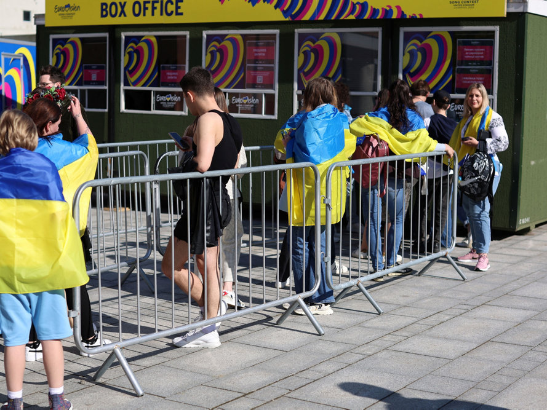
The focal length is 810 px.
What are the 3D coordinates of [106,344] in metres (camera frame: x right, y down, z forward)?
(-1.00, 0.83, 4.80)

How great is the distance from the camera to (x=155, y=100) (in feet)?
39.3

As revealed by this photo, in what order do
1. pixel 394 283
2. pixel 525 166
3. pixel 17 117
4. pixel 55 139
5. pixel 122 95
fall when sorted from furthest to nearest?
pixel 122 95
pixel 525 166
pixel 394 283
pixel 55 139
pixel 17 117

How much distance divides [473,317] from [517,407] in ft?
6.56

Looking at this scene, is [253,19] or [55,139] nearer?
[55,139]

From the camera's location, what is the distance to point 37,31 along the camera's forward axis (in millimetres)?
13272

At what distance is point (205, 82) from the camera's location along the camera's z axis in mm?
5522

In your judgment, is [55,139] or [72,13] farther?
[72,13]

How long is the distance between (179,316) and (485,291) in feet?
9.18

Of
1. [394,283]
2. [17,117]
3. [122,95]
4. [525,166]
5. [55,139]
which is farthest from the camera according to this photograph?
[122,95]

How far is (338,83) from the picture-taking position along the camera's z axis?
8.22 metres

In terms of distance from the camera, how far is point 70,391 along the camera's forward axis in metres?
4.70

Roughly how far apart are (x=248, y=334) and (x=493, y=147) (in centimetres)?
358

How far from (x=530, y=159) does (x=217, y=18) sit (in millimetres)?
4571

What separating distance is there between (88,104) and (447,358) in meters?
8.87

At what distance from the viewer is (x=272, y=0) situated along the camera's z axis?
34.8ft

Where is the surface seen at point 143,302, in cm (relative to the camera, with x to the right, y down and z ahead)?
(-111, 84, 689)

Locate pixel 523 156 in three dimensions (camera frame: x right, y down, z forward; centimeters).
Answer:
(292, -57, 944)

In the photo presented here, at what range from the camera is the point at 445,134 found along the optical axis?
28.7 ft

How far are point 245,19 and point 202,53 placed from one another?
969mm

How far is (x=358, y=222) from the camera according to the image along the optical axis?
9873mm

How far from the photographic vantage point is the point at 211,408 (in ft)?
14.5
